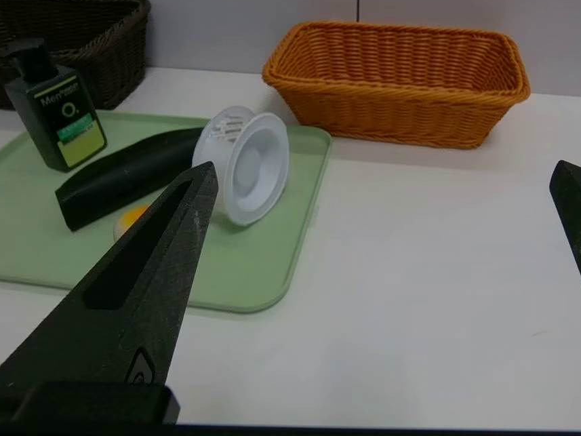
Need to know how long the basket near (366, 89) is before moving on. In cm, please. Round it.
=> 28
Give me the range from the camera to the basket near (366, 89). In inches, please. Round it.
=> 18
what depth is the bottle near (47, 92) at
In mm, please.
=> 438
